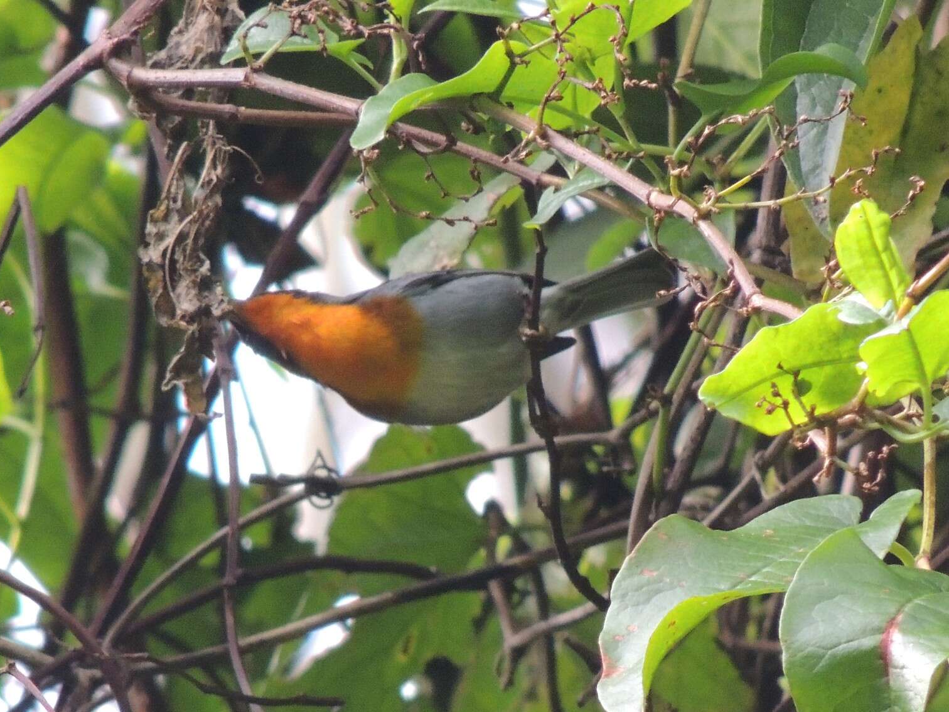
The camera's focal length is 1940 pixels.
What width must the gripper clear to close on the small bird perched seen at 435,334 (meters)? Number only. 0.051
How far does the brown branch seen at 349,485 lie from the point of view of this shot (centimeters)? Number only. 61.1
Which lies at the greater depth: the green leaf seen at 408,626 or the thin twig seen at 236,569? green leaf
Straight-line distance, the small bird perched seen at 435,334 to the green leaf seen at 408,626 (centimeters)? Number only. 10.4
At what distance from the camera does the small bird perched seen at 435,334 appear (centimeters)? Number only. 69.4
